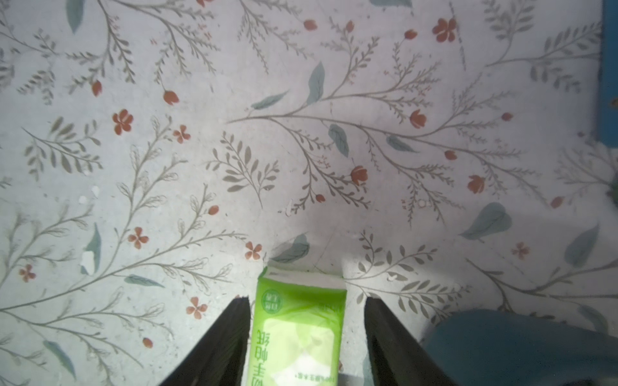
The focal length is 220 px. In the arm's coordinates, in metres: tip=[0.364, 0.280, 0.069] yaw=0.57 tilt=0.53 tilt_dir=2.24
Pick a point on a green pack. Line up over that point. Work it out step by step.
Green pack: pixel (299, 299)
Where the gripper would land: (310, 289)
Gap right in the picture ≈ -0.007 m
Gap up in the picture ≈ -0.005 m
Picture right, in the arm's axes = (cos(yaw), sin(yaw)) = (cos(0.57), sin(0.57)) = (0.842, 0.540)
Picture up, in the arm's axes = (-sin(yaw), cos(yaw)) = (-0.540, 0.842)
Move = gap right × picture right + gap up × picture up = -0.007 × (0.842, 0.540) + (-0.005) × (-0.540, 0.842) = (-0.003, -0.008) m
Target = tip + move = (0.364, 0.280) + (-0.003, -0.008) = (0.361, 0.272) m
Distance to move = √((-0.003)² + (-0.008)²) = 0.009 m
Lined up to begin with (within 0.02 m)? 0.009 < 0.02, so yes
